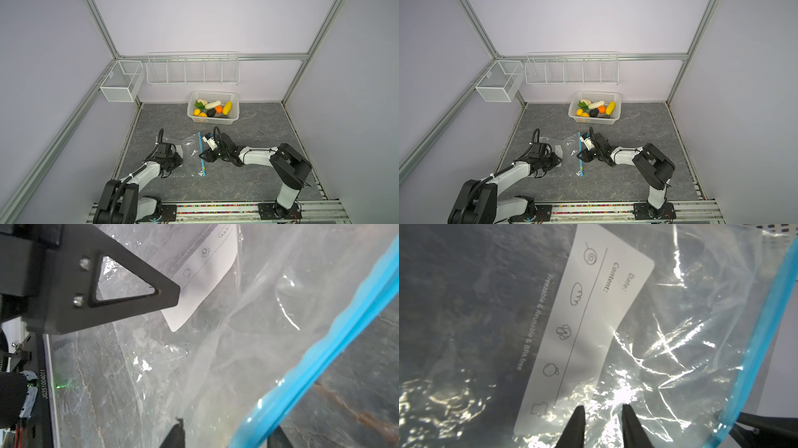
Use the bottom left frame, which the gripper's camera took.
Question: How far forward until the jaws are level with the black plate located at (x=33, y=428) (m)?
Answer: Approx. 0.121 m

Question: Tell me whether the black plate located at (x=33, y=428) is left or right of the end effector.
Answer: Left

